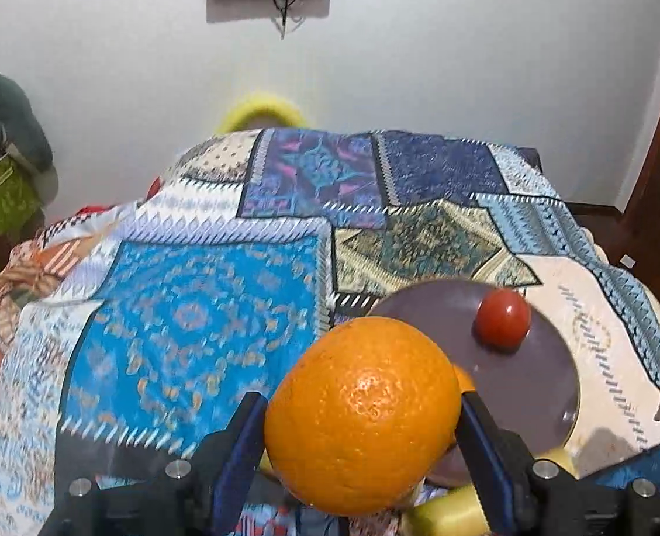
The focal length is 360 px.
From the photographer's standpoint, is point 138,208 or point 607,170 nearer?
point 138,208

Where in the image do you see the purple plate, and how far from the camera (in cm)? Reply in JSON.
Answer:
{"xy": [538, 372], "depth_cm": 25.7}

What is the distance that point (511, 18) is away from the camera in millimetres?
1041

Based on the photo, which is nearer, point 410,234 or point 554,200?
point 410,234

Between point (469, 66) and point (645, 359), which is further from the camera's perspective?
point (469, 66)

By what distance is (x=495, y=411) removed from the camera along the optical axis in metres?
0.239

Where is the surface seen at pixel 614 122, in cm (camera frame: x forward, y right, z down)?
(135.9, 147.6, -84.1)

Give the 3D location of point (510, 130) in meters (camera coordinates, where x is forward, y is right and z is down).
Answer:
(1.377, 0.780, -0.638)

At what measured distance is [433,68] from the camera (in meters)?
1.179

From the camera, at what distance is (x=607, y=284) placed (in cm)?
35.6

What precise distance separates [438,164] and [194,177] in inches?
14.83

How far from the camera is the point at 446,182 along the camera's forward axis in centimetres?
51.2

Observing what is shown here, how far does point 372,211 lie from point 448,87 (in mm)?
1065

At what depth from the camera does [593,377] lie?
0.855ft

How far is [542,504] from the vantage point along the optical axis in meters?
0.054

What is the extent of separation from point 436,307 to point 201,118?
3.896 feet

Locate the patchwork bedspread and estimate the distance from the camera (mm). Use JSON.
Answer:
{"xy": [199, 303], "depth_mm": 314}

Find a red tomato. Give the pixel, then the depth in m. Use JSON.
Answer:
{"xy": [501, 317], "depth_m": 0.264}

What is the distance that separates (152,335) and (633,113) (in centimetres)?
229.1

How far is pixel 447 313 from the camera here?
0.307 meters
